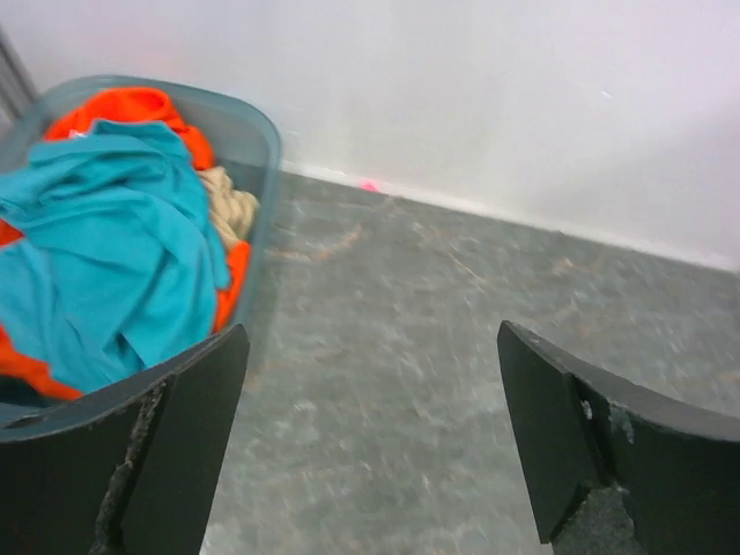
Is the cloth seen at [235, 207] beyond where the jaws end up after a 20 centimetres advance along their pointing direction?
Yes

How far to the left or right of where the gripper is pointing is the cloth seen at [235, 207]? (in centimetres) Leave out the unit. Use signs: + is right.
-14.3

